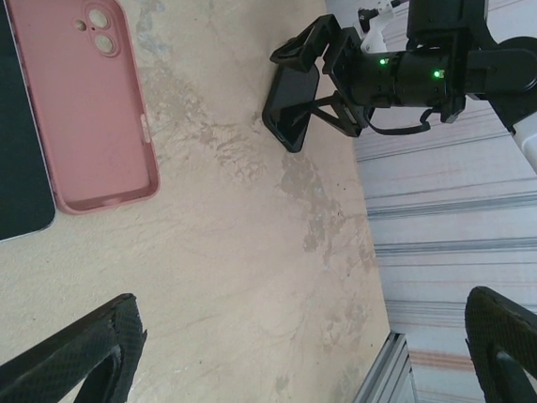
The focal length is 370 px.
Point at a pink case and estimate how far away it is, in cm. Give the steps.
Pixel: (84, 88)
Edges: (31, 98), (136, 72)
Span in the image = √((136 − 31)² + (98 − 72)²) = 108 px
Actual span ≈ 7.6 cm
Depth = focal length × actual span / span in the image = 370 × 7.6 / 108 = 26.0 cm
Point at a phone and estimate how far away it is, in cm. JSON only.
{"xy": [28, 210], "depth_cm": 20.5}
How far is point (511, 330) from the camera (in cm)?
7.6
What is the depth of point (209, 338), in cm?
31.1
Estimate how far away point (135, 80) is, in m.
0.277
